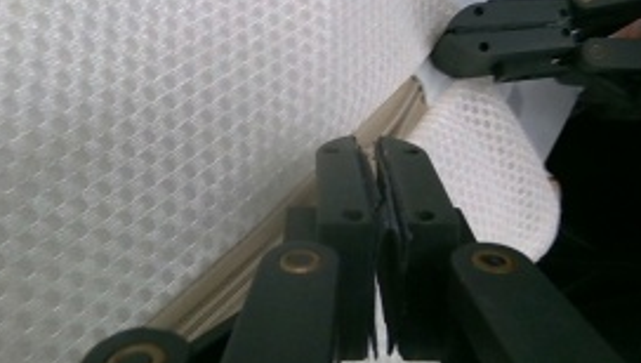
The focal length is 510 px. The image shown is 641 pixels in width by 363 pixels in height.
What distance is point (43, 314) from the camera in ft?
0.330

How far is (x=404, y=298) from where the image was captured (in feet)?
0.262

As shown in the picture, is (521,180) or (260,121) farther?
(521,180)

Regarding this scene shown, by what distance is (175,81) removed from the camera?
0.115 m

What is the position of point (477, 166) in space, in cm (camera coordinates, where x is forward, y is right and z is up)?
(17.2, 5.3, 0.5)

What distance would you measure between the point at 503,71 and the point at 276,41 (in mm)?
80

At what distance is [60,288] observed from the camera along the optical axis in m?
0.103

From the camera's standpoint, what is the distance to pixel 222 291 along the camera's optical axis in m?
0.106

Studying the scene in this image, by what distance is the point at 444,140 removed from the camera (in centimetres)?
16.6

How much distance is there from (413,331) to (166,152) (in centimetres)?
6.7

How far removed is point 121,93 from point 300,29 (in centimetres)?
4.8

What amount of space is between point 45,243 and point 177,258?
0.089 ft

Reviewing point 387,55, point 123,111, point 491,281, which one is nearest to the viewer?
point 491,281

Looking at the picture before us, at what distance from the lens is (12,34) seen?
0.319ft

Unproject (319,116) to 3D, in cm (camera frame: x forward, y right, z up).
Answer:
(13.3, 0.0, 1.7)

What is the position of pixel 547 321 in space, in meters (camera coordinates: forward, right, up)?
(0.059, 0.026, -0.016)

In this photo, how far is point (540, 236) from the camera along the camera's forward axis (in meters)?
0.184

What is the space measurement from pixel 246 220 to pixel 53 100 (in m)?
0.047

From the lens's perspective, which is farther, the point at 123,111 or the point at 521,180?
the point at 521,180

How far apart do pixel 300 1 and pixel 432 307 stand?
0.086 metres

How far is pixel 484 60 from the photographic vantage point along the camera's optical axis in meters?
0.161

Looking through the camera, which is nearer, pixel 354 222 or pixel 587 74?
pixel 354 222

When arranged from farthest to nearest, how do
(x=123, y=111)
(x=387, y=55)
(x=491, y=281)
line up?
1. (x=387, y=55)
2. (x=123, y=111)
3. (x=491, y=281)
